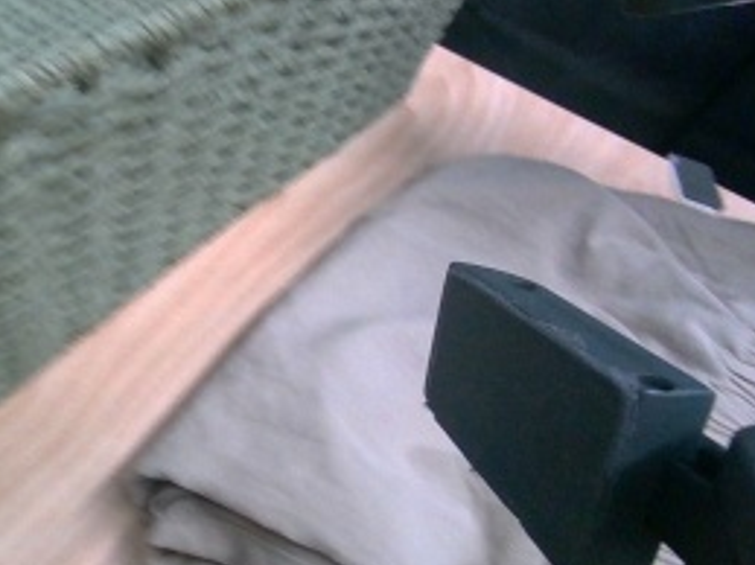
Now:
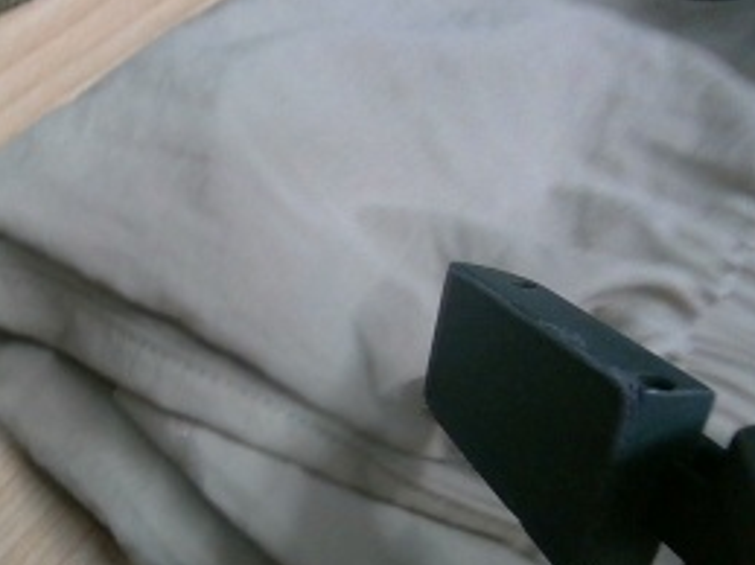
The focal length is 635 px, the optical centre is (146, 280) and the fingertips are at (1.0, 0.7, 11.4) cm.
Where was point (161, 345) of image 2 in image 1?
out of view
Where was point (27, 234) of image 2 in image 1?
[221, 498]
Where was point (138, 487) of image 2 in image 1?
out of view
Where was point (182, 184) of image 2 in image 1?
[310, 459]
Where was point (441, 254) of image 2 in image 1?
[469, 487]
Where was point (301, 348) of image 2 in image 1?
out of view
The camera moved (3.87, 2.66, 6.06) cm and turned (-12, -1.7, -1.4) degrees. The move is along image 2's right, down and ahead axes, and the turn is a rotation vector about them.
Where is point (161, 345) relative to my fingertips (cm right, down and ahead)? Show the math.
In image 1: out of view, so can't triangulate
Estimated depth ~ 9.7 cm
Right of the camera = (x - centre x) * depth / focal length = (161 - 146) * 9.7 / 635 = 0.2 cm
Down from the camera = (y - centre y) * depth / focal length = (345 - 280) * 9.7 / 635 = 1.0 cm
Offset = (right, down, depth) - fingertips = (0.2, 1.0, 9.7) - (1.0, 0.7, 11.4) = (-0.8, 0.3, -1.7) cm
Between the fingers? yes
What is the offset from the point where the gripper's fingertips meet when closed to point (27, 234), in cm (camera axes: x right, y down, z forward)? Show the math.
In image 1: (221, 498)
Lens distortion: small
Corrected for the turn = (221, 498) rotated by (12, 1.7, 1.4) degrees = (233, 360)
Parallax in x = 233 - 27 = 206 px
Pixels from centre = 233 - 146 = 87 px
Depth = (focal length * move right - pixels from centre * move ahead) / parallax = (635 * 3.87 - 87 * 6.06) / 206 = (2457.45 - 527.22) / 206 = 1930.23 / 206 = 9.4 cm
Right of the camera = (x - centre x) * depth / focal length = (27 - 146) * 9.4 / 635 = -1.8 cm
Down from the camera = (y - centre y) * depth / focal length = (234 - 280) * 9.4 / 635 = -0.7 cm
Offset = (right, down, depth) - fingertips = (-1.8, -0.7, 9.4) - (1.0, 0.7, 11.4) = (-2.8, -1.4, -2.0) cm
Between the fingers? no
